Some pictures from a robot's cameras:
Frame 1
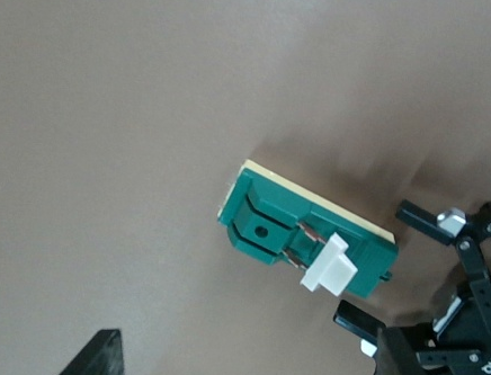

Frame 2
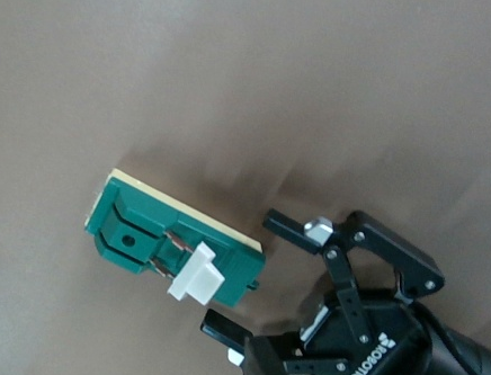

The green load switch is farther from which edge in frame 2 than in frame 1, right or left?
Right
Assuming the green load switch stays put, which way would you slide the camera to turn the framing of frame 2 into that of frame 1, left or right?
Left
